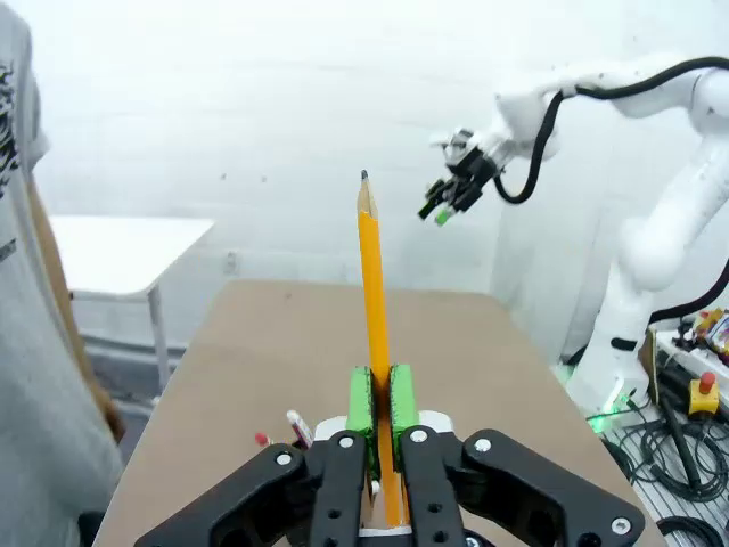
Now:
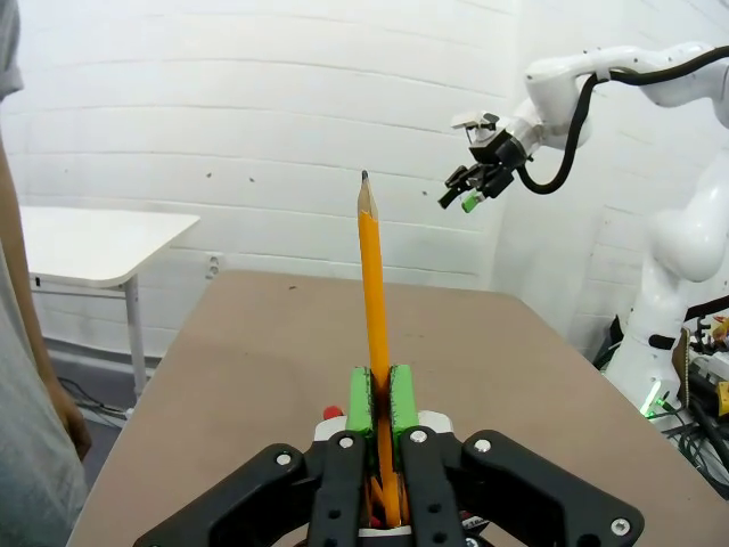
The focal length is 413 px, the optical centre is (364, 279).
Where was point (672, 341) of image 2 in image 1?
[634, 343]
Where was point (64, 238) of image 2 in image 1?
[91, 251]
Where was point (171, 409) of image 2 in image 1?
[183, 404]
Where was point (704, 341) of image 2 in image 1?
[687, 337]
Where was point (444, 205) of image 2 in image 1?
[423, 217]
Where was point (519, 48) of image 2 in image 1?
[517, 43]
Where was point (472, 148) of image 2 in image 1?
[447, 164]
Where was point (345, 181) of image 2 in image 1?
[351, 178]
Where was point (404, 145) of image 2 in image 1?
[406, 143]
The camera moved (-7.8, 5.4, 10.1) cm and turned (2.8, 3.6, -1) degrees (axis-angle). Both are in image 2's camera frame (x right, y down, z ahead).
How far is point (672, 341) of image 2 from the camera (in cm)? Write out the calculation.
Match in image 1: (634, 343)
Lens distortion: too large to triangulate
Depth by eye ≈ 59.4 cm
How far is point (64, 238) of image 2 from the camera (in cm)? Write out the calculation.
Match in image 1: (91, 251)
Lens distortion: too large to triangulate
Depth by eye ≈ 77.5 cm
